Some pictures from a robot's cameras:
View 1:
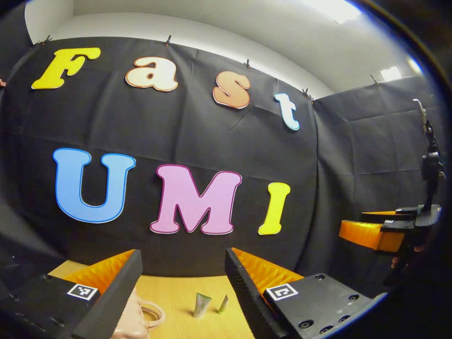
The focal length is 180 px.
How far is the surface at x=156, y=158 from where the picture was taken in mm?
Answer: About 641 mm from the camera.
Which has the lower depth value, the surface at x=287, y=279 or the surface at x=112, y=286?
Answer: Pretty sure it's the surface at x=112, y=286.
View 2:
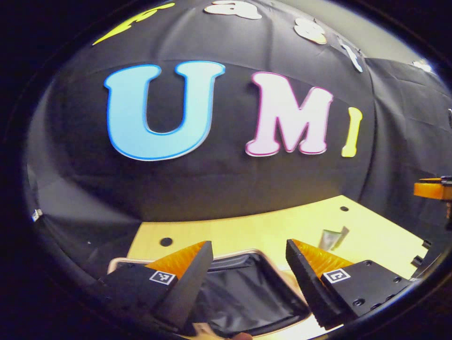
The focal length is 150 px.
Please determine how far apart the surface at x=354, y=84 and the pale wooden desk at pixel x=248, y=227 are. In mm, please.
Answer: Straight line: 932 mm.
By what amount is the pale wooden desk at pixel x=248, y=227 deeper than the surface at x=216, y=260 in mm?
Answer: Roughly 228 mm farther from the camera.
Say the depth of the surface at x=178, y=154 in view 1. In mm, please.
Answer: 672 mm, roughly.
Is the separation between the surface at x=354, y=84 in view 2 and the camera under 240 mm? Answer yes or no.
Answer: No
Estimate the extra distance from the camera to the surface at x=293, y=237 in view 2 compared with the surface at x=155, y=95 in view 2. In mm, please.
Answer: 93 mm farther.
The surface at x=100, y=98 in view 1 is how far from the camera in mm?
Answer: Estimated at 542 mm.
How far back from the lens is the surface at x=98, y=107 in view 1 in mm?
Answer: Roughly 539 mm.
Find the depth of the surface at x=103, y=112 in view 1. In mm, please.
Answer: The depth is 550 mm.
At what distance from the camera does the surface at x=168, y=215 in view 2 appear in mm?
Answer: Somewhere near 562 mm.
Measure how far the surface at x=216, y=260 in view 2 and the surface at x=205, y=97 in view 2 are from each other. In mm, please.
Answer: Close to 498 mm.
